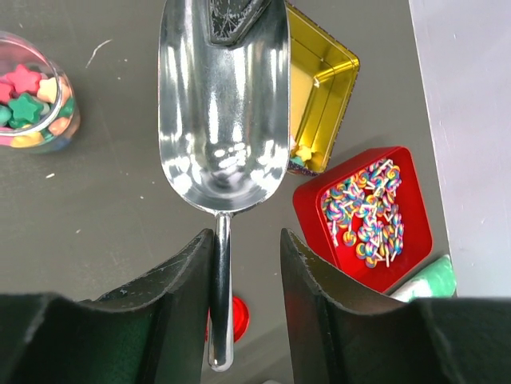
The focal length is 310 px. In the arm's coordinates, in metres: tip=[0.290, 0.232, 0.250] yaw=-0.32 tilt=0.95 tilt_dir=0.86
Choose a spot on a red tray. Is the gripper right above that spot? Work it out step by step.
Red tray: pixel (313, 198)
Spot straight below the gripper: (152, 208)
Offset right in the picture ≈ 0.186 m
Offset up in the picture ≈ 0.010 m
Picture right, in the arm's axes = (cos(yaw), sin(yaw)) = (cos(-0.32), sin(-0.32)) = (0.949, -0.315)
Picture up, in the arm's axes = (-sin(yaw), cos(yaw)) = (0.315, 0.949)
Move = offset right × picture right + offset up × picture up = 0.186 × (0.949, -0.315) + 0.010 × (0.315, 0.949) = (0.180, -0.049) m
Goal = tip + move = (0.290, 0.232) + (0.180, -0.049) = (0.470, 0.183) m
Distance to move = √(0.180² + (-0.049)²) = 0.187 m
Lined up (within 0.02 m)? 0.187 ≥ 0.02, so no
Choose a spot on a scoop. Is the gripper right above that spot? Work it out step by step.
Scoop: pixel (223, 104)
Spot straight below the gripper: (152, 208)
Offset right in the picture ≈ -0.015 m, ignoring height (the point only appears right of the landing spot because of the viewpoint)
Offset up in the picture ≈ 0.059 m
Picture right, in the arm's axes = (cos(yaw), sin(yaw)) = (cos(-0.32), sin(-0.32)) = (0.949, -0.315)
Picture up, in the arm's axes = (-sin(yaw), cos(yaw)) = (0.315, 0.949)
Move = offset right × picture right + offset up × picture up = -0.015 × (0.949, -0.315) + 0.059 × (0.315, 0.949) = (0.004, 0.061) m
Goal = tip + move = (0.290, 0.232) + (0.004, 0.061) = (0.294, 0.293) m
Distance to move = √(0.004² + 0.061²) = 0.061 m
Lined up (within 0.02 m)? 0.061 ≥ 0.02, so no
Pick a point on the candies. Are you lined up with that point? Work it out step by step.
Candies: pixel (24, 92)
Spot straight below the gripper: (152, 208)
Offset right in the picture ≈ -0.114 m
Offset up in the picture ≈ 0.103 m
Picture right, in the arm's axes = (cos(yaw), sin(yaw)) = (cos(-0.32), sin(-0.32)) = (0.949, -0.315)
Picture up, in the arm's axes = (-sin(yaw), cos(yaw)) = (0.315, 0.949)
Move = offset right × picture right + offset up × picture up = -0.114 × (0.949, -0.315) + 0.103 × (0.315, 0.949) = (-0.076, 0.134) m
Goal = tip + move = (0.290, 0.232) + (-0.076, 0.134) = (0.214, 0.366) m
Distance to move = √((-0.076)² + 0.134²) = 0.154 m
Lined up (within 0.02 m)? 0.154 ≥ 0.02, so no
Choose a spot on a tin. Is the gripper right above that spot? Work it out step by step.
Tin: pixel (319, 88)
Spot straight below the gripper: (152, 208)
Offset right in the picture ≈ 0.230 m
Offset up in the picture ≈ 0.168 m
Picture right, in the arm's axes = (cos(yaw), sin(yaw)) = (cos(-0.32), sin(-0.32)) = (0.949, -0.315)
Picture up, in the arm's axes = (-sin(yaw), cos(yaw)) = (0.315, 0.949)
Move = offset right × picture right + offset up × picture up = 0.230 × (0.949, -0.315) + 0.168 × (0.315, 0.949) = (0.271, 0.087) m
Goal = tip + move = (0.290, 0.232) + (0.271, 0.087) = (0.561, 0.319) m
Distance to move = √(0.271² + 0.087²) = 0.285 m
Lined up (within 0.02 m)? 0.285 ≥ 0.02, so no
